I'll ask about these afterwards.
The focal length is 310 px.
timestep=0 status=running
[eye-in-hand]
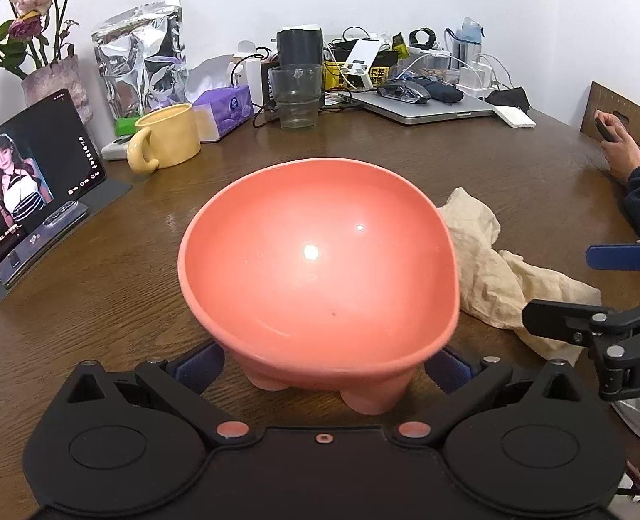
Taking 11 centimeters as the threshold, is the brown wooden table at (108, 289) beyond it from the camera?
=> Yes
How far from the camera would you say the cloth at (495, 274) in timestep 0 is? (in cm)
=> 17.4 centimeters
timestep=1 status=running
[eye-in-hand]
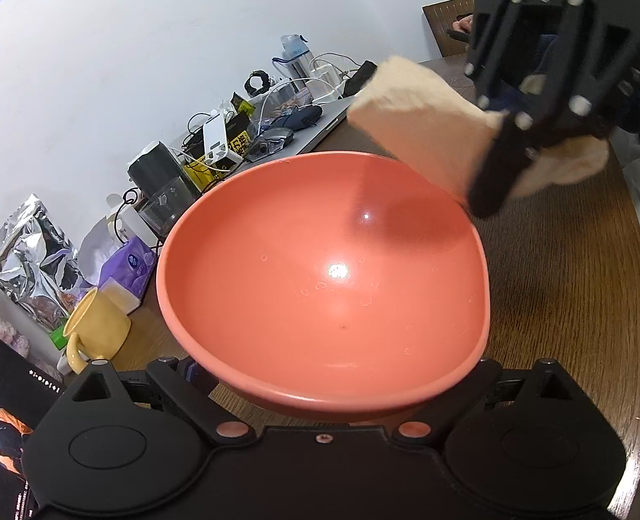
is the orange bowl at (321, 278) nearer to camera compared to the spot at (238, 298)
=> No
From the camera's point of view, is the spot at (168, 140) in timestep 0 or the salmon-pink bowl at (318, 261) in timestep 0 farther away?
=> The spot at (168, 140) in timestep 0
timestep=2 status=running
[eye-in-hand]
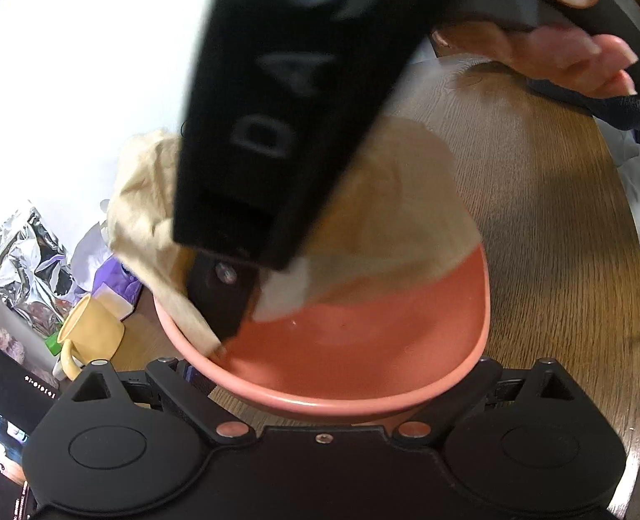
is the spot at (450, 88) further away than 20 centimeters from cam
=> Yes
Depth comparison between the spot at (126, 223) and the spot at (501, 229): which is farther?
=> The spot at (501, 229)
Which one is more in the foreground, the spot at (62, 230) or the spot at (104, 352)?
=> The spot at (104, 352)
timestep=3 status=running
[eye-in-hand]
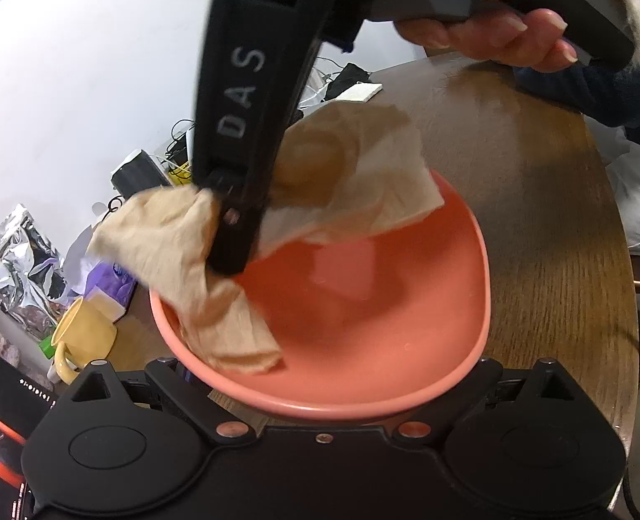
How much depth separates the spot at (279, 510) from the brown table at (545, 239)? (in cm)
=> 12.1 centimeters
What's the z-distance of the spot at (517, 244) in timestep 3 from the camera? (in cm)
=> 17.0 centimeters
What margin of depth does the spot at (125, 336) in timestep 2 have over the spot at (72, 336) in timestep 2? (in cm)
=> 6.5 centimeters
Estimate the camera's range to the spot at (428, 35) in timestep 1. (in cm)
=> 112.0 centimeters
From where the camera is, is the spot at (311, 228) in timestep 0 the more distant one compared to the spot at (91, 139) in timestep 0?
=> No
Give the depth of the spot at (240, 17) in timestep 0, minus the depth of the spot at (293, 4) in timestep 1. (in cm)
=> -29.9 centimeters
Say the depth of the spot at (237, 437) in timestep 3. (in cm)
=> 5.7 centimeters
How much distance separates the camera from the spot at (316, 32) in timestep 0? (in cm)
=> 42.5 centimeters
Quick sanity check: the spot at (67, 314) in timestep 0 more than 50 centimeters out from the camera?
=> No
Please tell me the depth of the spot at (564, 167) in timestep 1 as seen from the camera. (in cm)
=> 9.8 centimeters
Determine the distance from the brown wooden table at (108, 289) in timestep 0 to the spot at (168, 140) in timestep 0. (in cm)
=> 24.3 centimeters
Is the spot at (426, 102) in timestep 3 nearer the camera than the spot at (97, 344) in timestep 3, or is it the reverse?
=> The spot at (97, 344) in timestep 3
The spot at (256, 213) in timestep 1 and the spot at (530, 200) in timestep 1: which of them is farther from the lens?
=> The spot at (530, 200) in timestep 1
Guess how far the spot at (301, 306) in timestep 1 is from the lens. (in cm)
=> 14.8 centimeters
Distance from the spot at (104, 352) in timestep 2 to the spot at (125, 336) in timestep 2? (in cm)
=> 4.0 centimeters
